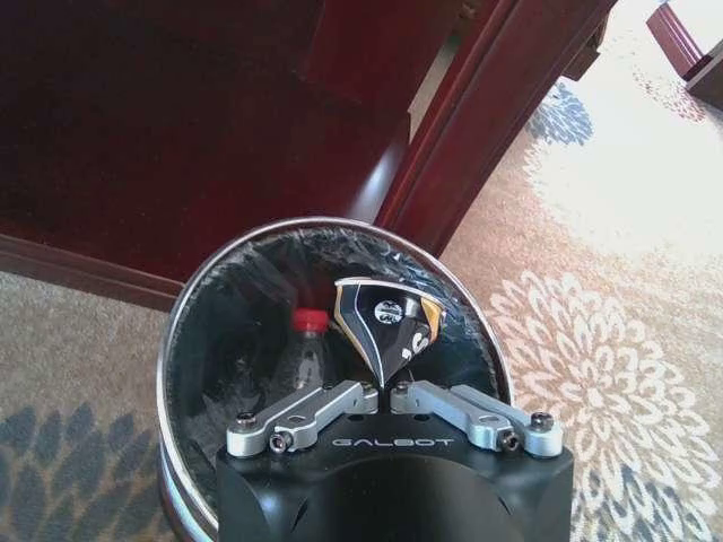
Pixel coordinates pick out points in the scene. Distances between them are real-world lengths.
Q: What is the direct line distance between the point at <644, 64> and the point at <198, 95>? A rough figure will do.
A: approximately 1691 mm
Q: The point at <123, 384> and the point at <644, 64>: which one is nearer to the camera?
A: the point at <123, 384>
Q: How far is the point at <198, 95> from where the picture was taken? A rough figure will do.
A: approximately 626 mm
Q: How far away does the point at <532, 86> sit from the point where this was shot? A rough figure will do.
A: approximately 319 mm
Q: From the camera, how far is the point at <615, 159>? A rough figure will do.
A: approximately 1153 mm
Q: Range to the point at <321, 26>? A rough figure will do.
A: approximately 641 mm
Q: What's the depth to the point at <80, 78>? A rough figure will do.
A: approximately 572 mm
